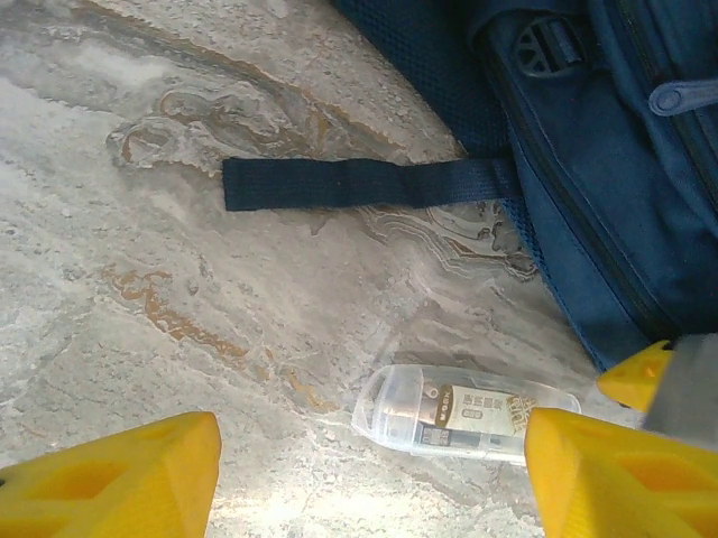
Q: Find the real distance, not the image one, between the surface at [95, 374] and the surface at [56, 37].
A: ~5.7 inches.
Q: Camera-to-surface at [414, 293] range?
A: ~9.5 inches.
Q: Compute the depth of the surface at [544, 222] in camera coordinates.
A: ~9.6 inches.
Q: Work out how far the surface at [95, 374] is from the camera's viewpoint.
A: ~7.3 inches.
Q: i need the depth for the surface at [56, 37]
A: ~7.3 inches.
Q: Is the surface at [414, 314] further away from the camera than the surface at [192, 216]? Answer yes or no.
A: Yes.
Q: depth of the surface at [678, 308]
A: ~8.8 inches.
